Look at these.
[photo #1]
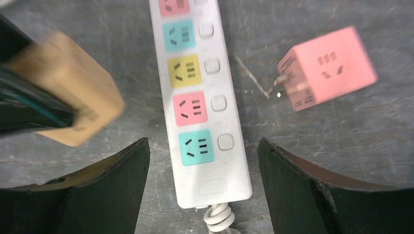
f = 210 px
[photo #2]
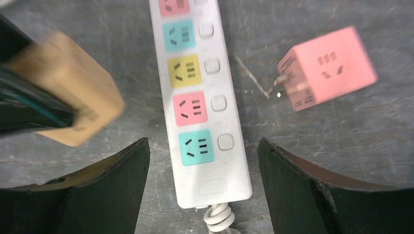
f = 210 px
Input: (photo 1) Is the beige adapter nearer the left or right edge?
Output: left
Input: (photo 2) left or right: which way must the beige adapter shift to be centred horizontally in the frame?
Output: right
